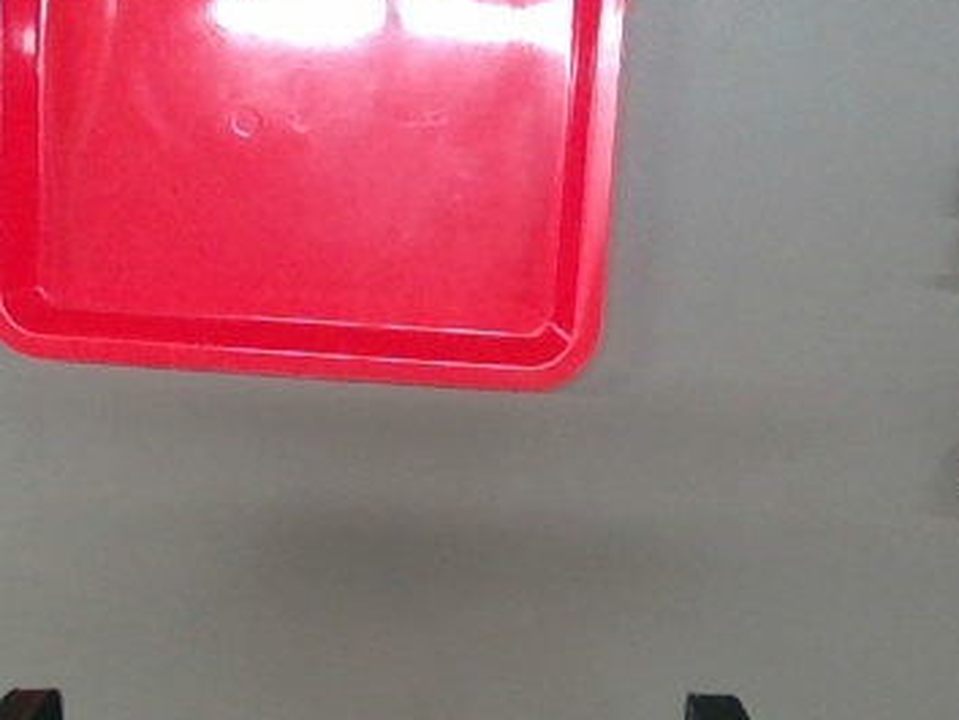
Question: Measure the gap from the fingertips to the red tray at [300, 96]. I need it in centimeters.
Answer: 44.8 centimeters

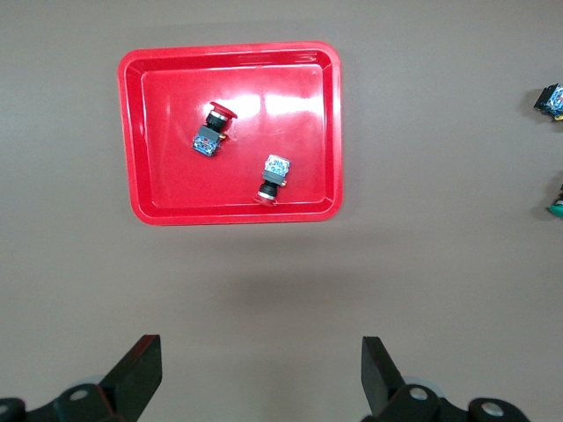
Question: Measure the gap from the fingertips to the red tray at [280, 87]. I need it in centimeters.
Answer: 44.9 centimeters

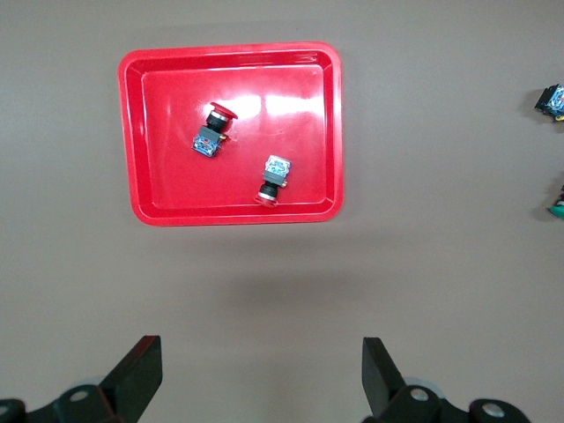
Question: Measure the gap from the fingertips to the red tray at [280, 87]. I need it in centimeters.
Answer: 44.9 centimeters

